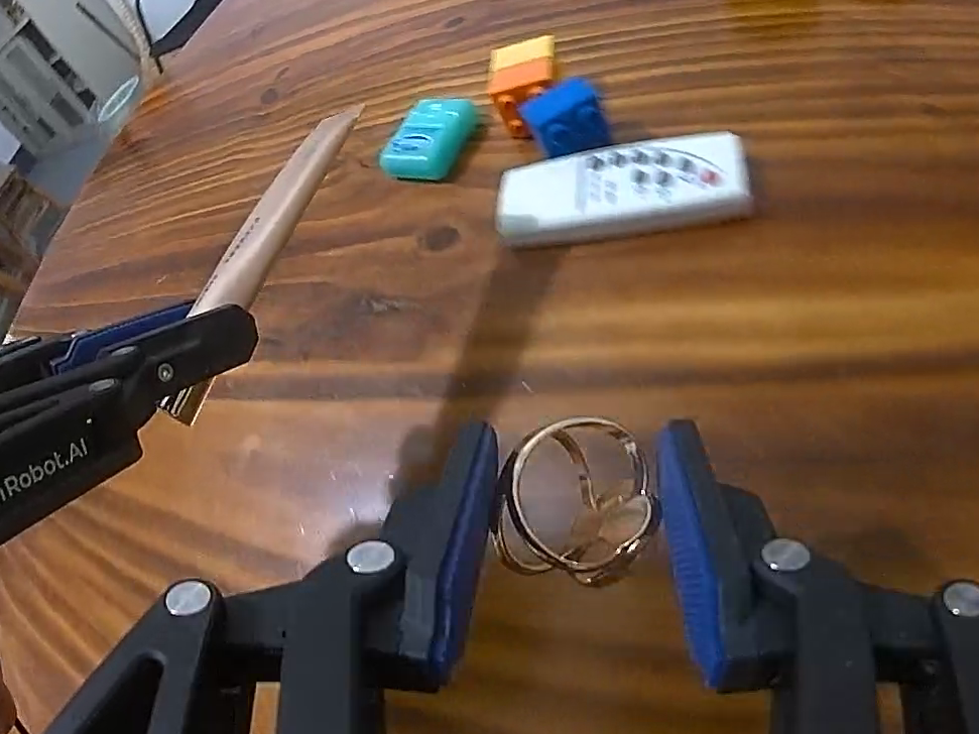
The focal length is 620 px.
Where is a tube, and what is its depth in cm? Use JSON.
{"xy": [236, 281], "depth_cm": 18.2}
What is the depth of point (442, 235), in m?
0.286
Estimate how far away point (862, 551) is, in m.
0.159
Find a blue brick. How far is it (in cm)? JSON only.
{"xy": [567, 122], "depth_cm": 26.3}
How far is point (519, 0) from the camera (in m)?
0.396
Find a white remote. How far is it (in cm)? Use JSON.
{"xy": [650, 187], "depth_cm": 24.3}
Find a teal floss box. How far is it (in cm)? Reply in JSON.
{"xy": [438, 127], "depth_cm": 30.7}
